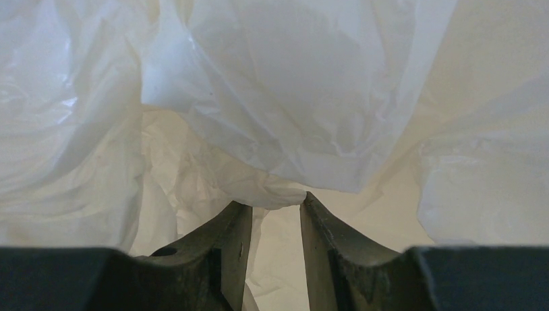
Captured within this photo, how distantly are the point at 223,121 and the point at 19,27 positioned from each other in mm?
161

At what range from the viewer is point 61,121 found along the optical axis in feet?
0.654

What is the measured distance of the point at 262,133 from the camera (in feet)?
0.466

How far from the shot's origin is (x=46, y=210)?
204mm

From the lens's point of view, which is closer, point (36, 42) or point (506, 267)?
point (506, 267)

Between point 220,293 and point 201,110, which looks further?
point 201,110

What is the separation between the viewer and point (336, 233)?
0.284ft

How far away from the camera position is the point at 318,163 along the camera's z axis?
14.9 cm

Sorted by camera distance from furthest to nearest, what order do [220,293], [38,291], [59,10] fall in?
[59,10], [220,293], [38,291]

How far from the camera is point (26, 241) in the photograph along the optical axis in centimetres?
19.8

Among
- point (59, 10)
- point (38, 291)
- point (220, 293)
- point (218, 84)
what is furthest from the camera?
point (59, 10)

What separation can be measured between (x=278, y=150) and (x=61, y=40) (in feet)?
0.549

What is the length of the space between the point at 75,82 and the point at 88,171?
0.201 feet

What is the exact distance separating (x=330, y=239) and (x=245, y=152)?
0.072 m

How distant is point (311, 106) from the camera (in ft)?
0.477

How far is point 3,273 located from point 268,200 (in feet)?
0.371

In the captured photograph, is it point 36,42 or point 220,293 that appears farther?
point 36,42

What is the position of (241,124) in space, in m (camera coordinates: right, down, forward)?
(-0.016, -0.015, 0.142)

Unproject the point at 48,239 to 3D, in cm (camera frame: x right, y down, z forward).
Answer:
(-15.5, 5.8, 19.9)

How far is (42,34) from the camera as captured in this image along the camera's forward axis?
192mm

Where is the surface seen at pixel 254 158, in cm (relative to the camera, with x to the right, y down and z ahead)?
(-1.0, 0.2, 14.3)

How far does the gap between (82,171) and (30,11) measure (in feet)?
0.351

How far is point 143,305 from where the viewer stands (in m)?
0.039
